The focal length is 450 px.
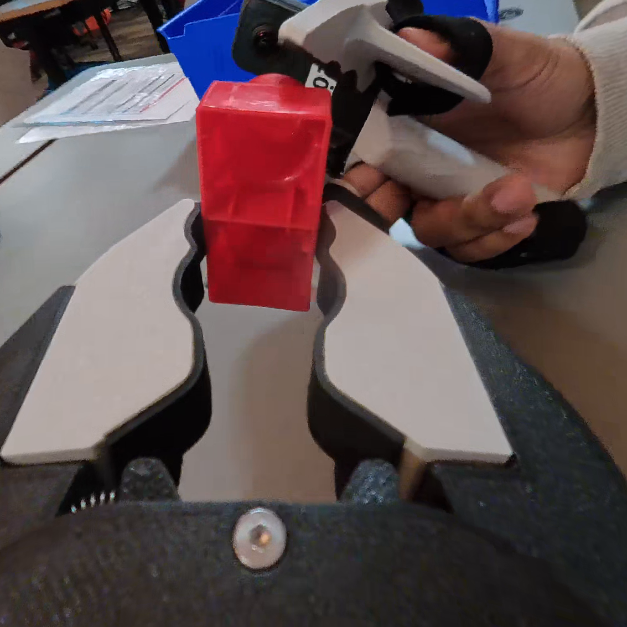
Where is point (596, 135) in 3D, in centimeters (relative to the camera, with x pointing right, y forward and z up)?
(13.1, 21.1, 8.6)

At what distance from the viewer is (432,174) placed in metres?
0.191

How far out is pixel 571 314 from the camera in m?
0.224

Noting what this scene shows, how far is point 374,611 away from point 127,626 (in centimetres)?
2.4

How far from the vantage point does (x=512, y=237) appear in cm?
20.1

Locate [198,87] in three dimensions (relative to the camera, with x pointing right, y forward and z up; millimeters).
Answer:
(-120, 419, 238)

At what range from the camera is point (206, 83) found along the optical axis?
1.354 ft

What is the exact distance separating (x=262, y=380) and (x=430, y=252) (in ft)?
0.399

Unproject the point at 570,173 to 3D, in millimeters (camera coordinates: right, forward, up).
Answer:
(123, 221, 71)

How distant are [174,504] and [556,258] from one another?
0.721ft

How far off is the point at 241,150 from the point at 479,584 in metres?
0.088

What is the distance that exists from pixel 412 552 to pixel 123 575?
3.1 cm

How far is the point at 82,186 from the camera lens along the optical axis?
41.3cm

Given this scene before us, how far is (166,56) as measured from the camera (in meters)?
0.652

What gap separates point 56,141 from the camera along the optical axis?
20.22 inches

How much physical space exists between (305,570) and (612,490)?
0.139 feet

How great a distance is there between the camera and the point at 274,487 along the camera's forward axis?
0.199 m

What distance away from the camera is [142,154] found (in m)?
0.433
